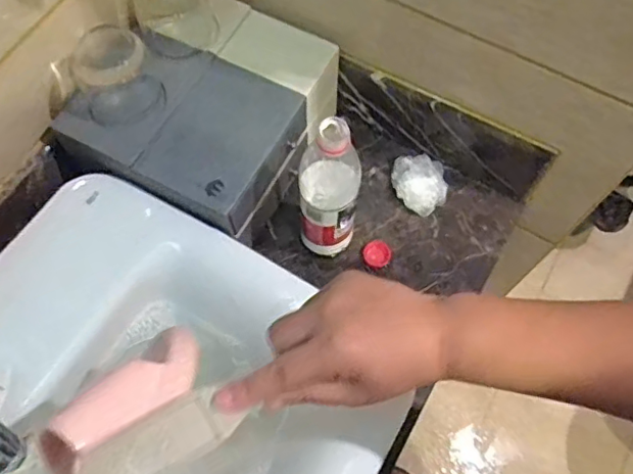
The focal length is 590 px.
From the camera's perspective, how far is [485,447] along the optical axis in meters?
1.284

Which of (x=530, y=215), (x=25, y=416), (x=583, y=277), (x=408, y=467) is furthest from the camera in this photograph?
(x=583, y=277)

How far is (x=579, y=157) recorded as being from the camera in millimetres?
658

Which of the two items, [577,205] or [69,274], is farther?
[577,205]

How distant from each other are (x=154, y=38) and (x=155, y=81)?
59 millimetres

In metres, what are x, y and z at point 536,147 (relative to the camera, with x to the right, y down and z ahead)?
(0.251, -0.102, 0.674)

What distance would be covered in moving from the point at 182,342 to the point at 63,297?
0.236m

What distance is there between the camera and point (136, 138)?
2.085 ft

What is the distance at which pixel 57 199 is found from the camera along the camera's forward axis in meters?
0.637

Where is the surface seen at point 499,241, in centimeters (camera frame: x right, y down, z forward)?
(23.0, 0.6, 74.2)

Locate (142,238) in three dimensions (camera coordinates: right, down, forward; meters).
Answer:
(-0.186, 0.002, 0.631)

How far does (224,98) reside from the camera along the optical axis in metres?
0.652

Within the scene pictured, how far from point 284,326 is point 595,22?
36.5cm

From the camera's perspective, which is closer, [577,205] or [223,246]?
[223,246]

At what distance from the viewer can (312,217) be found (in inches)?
25.04

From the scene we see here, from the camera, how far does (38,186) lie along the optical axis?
68.0 cm

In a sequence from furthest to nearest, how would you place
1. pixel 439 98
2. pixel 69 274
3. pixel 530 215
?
pixel 530 215 → pixel 439 98 → pixel 69 274

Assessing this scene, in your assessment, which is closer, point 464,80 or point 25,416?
point 25,416

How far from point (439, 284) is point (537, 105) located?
231 mm

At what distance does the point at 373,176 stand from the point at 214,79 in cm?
23.9

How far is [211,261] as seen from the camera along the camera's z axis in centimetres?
62.8

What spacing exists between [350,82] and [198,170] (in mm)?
240

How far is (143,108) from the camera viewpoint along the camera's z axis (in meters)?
0.649
